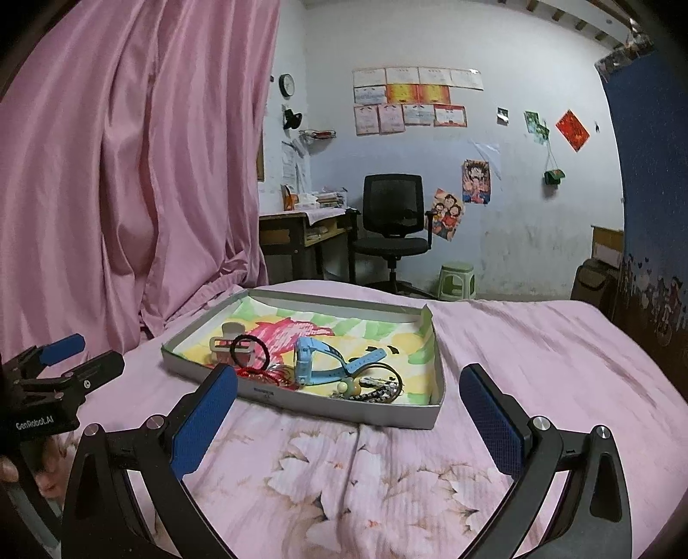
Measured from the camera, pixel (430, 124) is 176.7 cm away.
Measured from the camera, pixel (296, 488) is 16.2 cm away.
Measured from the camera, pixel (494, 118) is 160.1 cm away.
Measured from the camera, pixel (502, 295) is 202.4 cm away.
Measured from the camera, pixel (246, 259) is 104.4 cm away.
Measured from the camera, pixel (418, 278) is 216.7 cm away.
